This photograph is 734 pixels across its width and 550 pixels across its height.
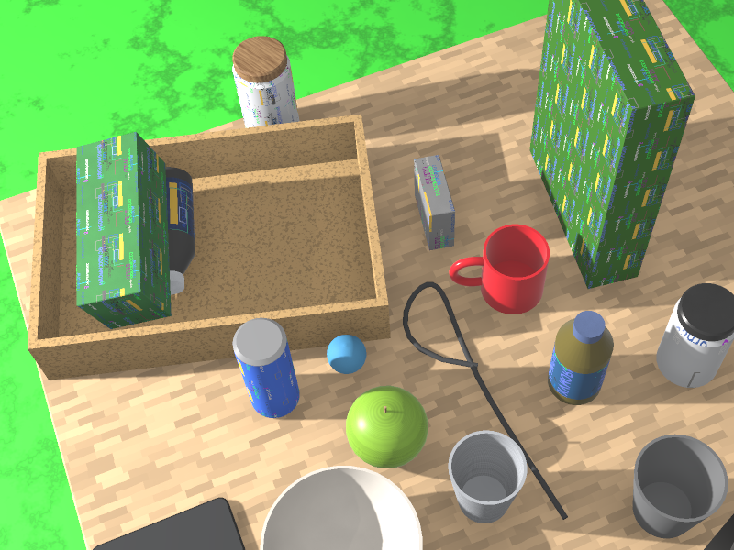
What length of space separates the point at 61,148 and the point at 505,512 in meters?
1.712

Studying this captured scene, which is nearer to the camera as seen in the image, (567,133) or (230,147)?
(567,133)

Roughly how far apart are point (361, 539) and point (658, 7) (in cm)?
81.4

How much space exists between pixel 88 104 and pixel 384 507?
5.692ft

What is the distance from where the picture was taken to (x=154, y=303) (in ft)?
3.740

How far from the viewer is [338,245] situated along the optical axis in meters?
1.267

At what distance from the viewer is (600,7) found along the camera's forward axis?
40.20 inches

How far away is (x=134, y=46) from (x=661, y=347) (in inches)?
72.52

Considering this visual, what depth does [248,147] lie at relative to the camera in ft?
4.224

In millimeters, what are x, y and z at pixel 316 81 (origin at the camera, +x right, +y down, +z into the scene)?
(-120, -456, 2552)

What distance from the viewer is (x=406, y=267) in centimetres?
125.1

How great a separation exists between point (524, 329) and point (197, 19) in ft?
5.673

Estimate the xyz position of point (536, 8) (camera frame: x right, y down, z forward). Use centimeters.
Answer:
(41.1, -64.7, 263.7)

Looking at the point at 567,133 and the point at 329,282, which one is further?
the point at 329,282

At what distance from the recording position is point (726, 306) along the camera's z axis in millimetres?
1068

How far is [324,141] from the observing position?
4.248 ft

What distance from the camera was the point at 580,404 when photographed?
45.31 inches

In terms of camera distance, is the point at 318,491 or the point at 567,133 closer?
the point at 318,491

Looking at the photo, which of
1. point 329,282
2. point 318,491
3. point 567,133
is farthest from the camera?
point 329,282

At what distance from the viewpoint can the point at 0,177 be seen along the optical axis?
2450mm

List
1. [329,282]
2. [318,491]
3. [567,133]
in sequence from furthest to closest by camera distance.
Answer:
[329,282] > [567,133] > [318,491]

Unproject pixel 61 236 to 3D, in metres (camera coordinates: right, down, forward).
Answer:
(-0.362, -0.046, 1.286)

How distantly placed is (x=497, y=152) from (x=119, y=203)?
46.3 cm
